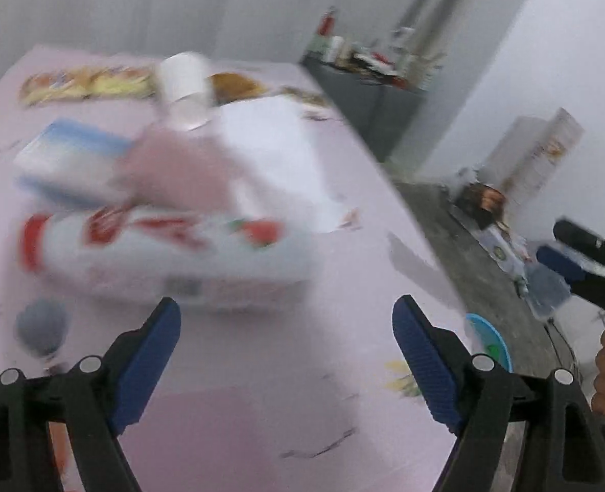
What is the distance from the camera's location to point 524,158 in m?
1.275

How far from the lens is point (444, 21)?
1075 millimetres

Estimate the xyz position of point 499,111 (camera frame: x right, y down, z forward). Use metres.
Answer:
(1.009, -0.648, 1.262)

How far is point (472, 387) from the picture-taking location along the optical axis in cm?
7.0

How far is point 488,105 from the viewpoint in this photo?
1207 millimetres

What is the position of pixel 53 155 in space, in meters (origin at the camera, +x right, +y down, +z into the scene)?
(-0.214, -0.073, 0.201)

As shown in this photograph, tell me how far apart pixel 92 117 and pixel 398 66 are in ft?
3.995

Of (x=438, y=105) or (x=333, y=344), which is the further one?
(x=438, y=105)

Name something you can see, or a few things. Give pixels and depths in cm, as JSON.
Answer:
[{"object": "red-and-white packet", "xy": [164, 252], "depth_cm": 16.8}, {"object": "white paper cup", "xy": [184, 91], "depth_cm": 30.1}, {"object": "pink table", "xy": [261, 406], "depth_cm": 18.8}, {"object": "yellow snack bag", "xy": [87, 84], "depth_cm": 30.4}, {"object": "blue-and-white box", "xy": [72, 155], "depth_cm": 20.9}]

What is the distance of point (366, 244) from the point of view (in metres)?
0.331

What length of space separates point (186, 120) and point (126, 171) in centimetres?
17.0

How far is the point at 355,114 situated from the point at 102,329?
1.162 m

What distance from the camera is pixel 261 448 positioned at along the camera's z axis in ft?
0.556

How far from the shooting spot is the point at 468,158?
1521 mm

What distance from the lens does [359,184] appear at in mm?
404

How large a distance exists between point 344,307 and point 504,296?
1310mm

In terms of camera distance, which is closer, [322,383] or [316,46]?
[322,383]

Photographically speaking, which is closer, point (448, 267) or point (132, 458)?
point (132, 458)
